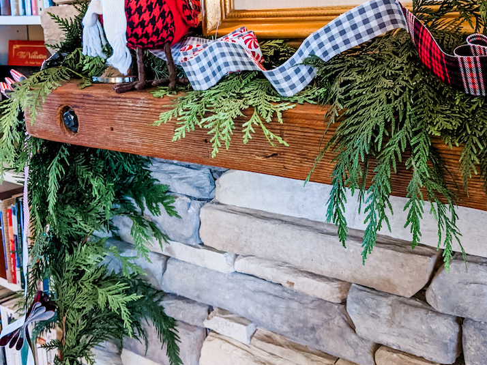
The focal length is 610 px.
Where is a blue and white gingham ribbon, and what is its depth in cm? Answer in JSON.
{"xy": [292, 67], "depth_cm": 69.2}
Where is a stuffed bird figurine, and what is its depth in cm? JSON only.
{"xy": [136, 2], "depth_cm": 75.0}
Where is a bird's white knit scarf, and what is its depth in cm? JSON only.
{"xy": [117, 11], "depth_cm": 74.5}
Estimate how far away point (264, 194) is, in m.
0.906
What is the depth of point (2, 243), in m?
1.426
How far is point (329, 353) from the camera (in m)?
0.885
